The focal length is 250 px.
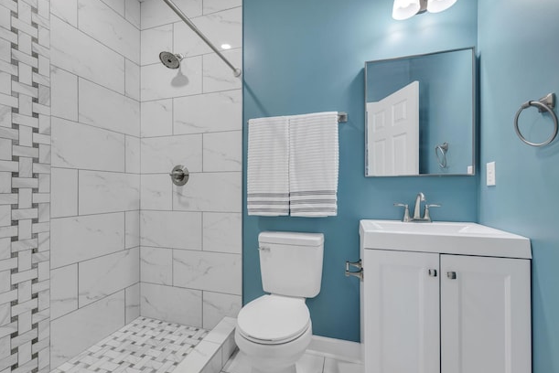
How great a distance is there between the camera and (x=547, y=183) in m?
0.86

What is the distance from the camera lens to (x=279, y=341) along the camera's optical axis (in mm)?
1075

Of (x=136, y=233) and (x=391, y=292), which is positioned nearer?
(x=391, y=292)

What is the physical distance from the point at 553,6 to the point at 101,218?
2433mm

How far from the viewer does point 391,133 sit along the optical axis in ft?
4.94

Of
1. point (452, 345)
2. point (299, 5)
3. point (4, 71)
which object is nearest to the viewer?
point (452, 345)

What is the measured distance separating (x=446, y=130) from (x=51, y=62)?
231 cm

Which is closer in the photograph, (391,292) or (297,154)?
(391,292)

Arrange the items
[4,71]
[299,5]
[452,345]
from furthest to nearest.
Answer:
[299,5] > [4,71] > [452,345]

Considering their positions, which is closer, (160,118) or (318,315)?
(318,315)

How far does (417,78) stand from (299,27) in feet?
2.73

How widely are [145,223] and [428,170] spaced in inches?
81.7

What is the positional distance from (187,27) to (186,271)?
1.88 metres

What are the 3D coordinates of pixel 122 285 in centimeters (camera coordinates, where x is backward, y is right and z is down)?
(-183, -118, 75)

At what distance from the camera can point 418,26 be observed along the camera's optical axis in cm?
149

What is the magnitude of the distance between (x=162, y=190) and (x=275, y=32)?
1447 millimetres

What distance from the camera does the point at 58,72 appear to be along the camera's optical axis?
144 centimetres

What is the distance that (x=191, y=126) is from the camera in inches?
74.0

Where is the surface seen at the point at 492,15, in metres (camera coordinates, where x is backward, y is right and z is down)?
(-1.25, 1.05, -0.85)

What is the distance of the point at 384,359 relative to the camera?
1.07 meters

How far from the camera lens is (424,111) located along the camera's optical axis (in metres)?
1.46

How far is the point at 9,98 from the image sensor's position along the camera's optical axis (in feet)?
3.99

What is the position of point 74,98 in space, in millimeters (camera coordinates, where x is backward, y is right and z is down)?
(-1530, -1279, -550)
